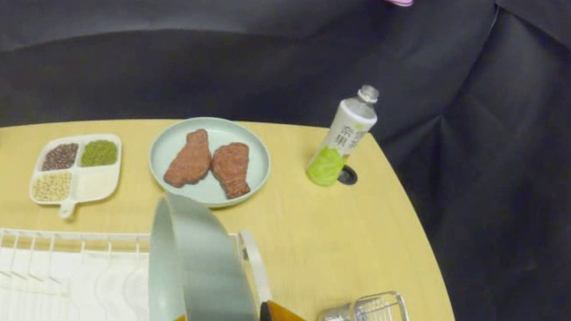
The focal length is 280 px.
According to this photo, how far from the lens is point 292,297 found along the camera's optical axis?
0.340m

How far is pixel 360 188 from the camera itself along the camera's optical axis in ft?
1.735

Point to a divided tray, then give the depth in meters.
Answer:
(79, 169), 0.374 meters

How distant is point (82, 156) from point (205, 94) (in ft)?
1.100

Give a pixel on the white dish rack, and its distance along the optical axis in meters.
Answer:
(23, 294), 0.191 meters

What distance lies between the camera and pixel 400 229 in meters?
0.482

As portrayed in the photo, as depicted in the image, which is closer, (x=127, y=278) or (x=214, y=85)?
(x=127, y=278)

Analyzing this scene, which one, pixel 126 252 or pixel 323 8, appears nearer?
pixel 126 252

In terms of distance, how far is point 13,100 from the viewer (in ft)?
1.381

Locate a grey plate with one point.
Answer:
(215,312)

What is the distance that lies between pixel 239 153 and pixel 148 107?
30.8 cm

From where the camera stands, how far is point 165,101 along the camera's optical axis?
2.023 ft

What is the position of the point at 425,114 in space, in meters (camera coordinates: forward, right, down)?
(0.848, 0.476, -0.192)

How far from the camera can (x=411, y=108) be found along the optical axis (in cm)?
82.4

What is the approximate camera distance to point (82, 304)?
8.74 inches

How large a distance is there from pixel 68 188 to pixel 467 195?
1.025 meters

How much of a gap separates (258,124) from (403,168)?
0.689 meters

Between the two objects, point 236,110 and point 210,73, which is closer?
point 210,73

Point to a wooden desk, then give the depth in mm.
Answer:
[337, 244], 424 mm

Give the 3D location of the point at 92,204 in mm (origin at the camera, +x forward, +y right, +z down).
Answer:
(348, -292, 69)

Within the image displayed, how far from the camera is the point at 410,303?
37.4cm

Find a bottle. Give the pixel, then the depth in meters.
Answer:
(340, 137), 0.434 meters
